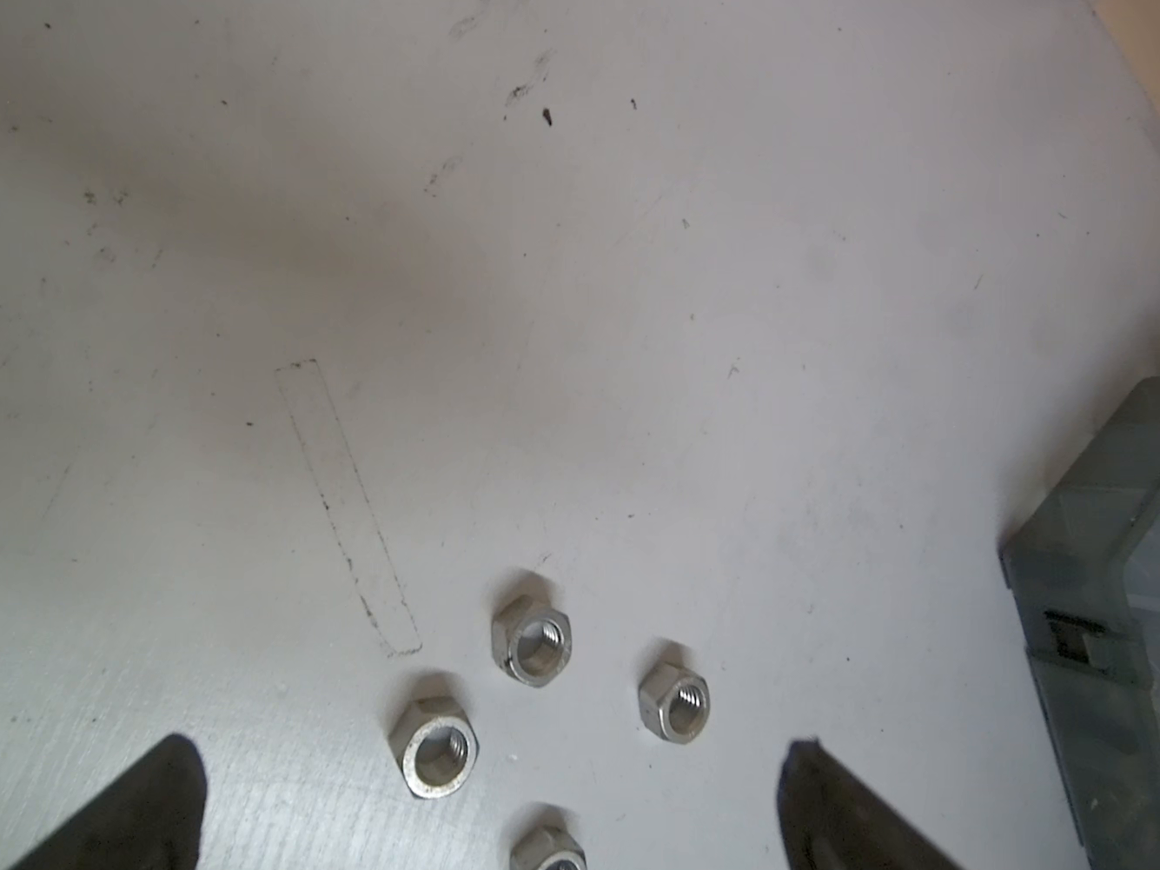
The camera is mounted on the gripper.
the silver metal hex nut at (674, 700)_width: 3.0 centimeters.
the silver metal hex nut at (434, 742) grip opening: 2.4 centimeters.
